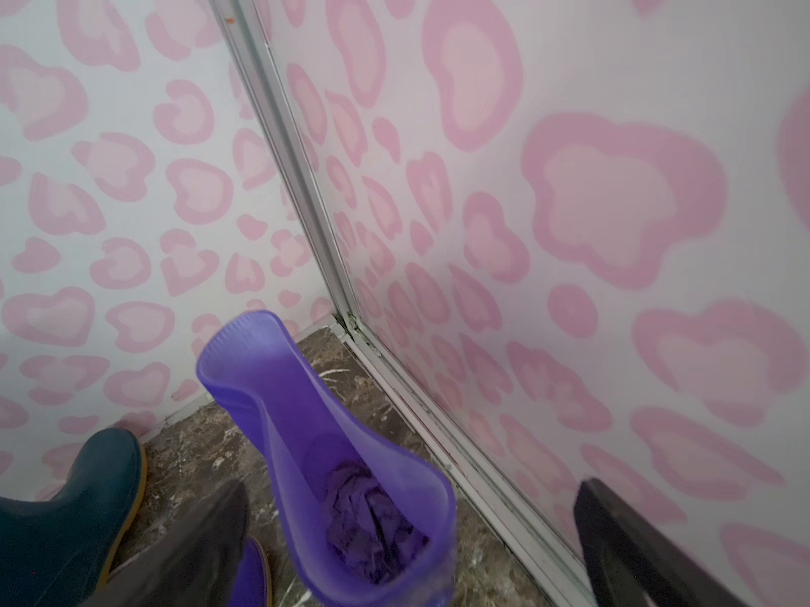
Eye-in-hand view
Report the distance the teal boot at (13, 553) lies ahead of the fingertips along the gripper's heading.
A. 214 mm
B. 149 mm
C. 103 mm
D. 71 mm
C

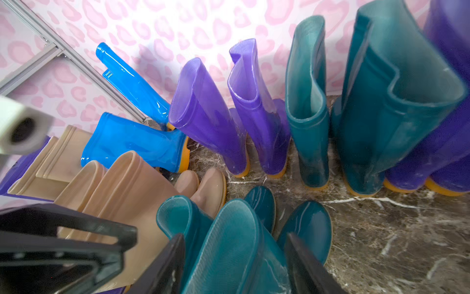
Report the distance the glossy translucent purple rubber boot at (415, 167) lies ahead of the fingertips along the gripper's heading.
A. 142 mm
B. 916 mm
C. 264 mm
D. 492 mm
A

